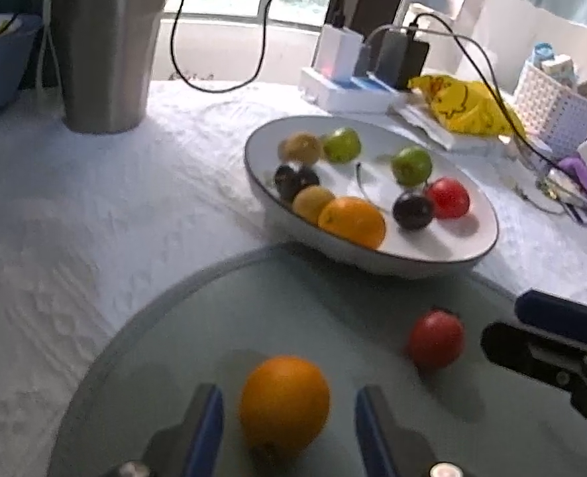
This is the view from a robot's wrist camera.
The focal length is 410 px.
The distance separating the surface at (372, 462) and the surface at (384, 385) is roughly 0.09 m.
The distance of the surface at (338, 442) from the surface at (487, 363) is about 0.10 m.
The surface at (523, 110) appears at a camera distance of 0.48 m.
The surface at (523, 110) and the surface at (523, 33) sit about 1.93 m from each other.
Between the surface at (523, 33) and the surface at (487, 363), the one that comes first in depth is the surface at (487, 363).
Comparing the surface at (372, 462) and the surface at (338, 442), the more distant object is the surface at (338, 442).
